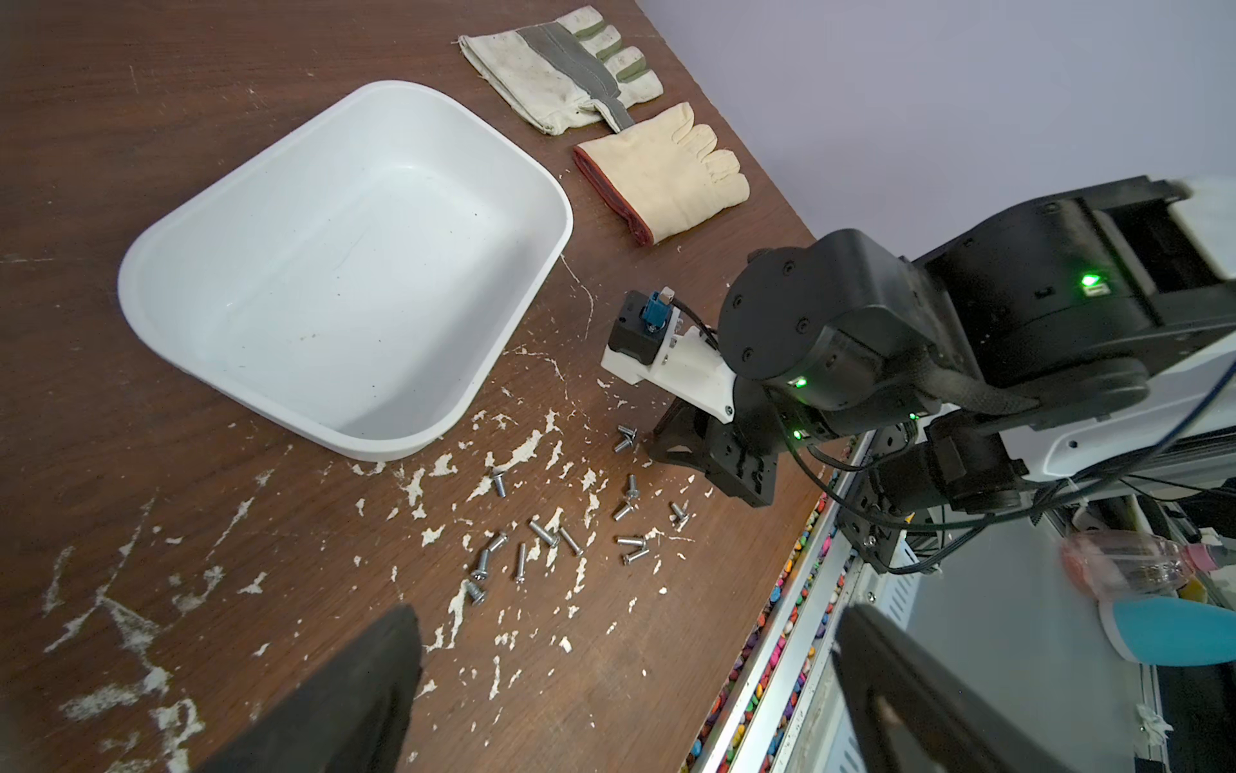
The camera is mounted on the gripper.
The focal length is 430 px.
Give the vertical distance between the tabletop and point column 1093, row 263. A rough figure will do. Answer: 274 mm
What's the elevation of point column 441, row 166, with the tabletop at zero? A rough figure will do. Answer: 17 mm
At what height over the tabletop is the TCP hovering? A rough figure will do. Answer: 205 mm
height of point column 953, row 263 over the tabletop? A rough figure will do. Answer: 241 mm
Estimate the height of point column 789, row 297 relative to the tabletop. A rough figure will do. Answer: 220 mm
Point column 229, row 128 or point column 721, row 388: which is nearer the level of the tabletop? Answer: Point column 229, row 128
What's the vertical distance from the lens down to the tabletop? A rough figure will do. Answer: 300 mm
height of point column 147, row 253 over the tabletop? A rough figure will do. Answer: 64 mm
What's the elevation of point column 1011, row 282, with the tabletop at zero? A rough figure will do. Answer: 255 mm
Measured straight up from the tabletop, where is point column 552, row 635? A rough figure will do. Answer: 0 mm
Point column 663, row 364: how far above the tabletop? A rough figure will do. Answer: 110 mm
